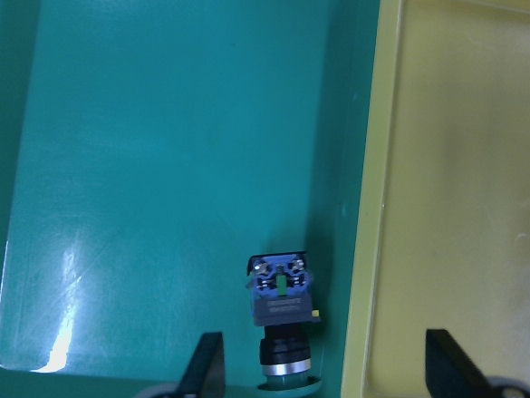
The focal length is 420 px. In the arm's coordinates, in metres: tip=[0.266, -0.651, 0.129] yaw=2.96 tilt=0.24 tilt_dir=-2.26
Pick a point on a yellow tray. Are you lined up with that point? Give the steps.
Yellow tray: at (467, 240)
Where the gripper would land: (293, 306)
Offset right in the image ≈ 0.128 m
Offset up in the image ≈ 0.037 m
Image right, in the arm's axes = (cos(yaw), sin(yaw)) = (cos(2.96), sin(2.96)) = (-0.984, 0.181)
Image up, in the arm's axes = (-sin(yaw), cos(yaw)) = (-0.181, -0.984)
Move = offset right * image right + offset up * image up = 0.128 * (-0.984, 0.181) + 0.037 * (-0.181, -0.984) = (-0.133, -0.013) m
Target = tip + move = (0.266, -0.651) + (-0.133, -0.013) = (0.133, -0.664) m
Length of the move = sqrt((-0.133)^2 + (-0.013)^2) = 0.134 m
Lined up (within 0.02 m)? 0.134 >= 0.02, so no
